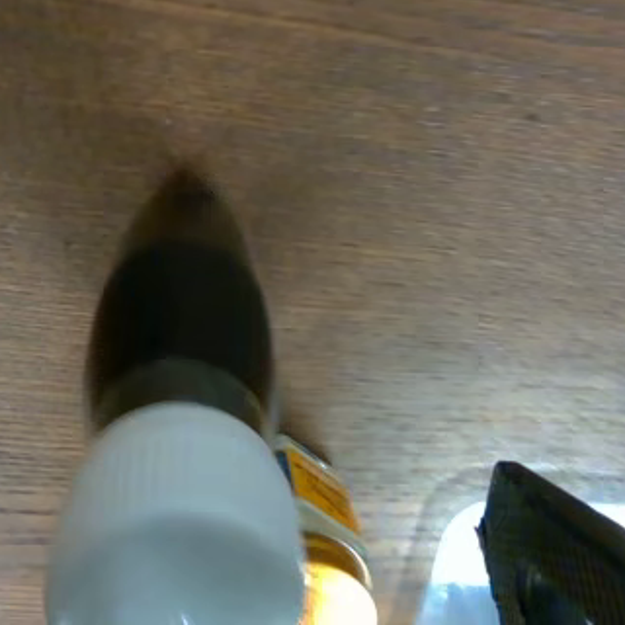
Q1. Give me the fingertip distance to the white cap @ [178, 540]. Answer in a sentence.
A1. The gap between the jaw tips and the white cap @ [178, 540] is about 0.031m.

